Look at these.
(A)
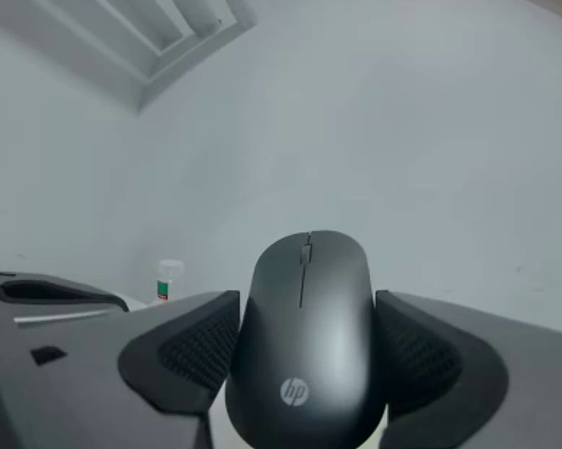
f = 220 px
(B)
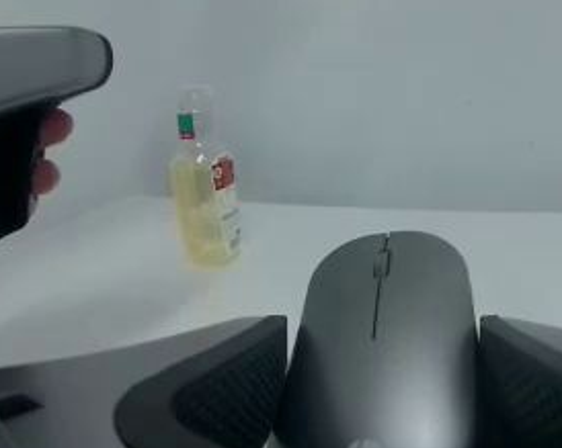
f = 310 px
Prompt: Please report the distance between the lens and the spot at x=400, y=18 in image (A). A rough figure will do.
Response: approx. 0.56 m

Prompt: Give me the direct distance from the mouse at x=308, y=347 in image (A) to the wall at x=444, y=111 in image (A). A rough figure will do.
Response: approx. 0.82 m

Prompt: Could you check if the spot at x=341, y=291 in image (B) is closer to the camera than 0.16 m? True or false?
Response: true

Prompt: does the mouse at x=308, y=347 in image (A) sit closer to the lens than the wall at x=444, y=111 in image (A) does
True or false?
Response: true

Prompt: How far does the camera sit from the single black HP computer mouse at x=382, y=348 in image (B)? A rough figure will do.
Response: approx. 0.08 m

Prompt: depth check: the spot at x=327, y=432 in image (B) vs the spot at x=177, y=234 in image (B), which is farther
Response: the spot at x=177, y=234 in image (B)

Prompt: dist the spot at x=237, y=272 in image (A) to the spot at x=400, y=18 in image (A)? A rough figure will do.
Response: approx. 1.17 m

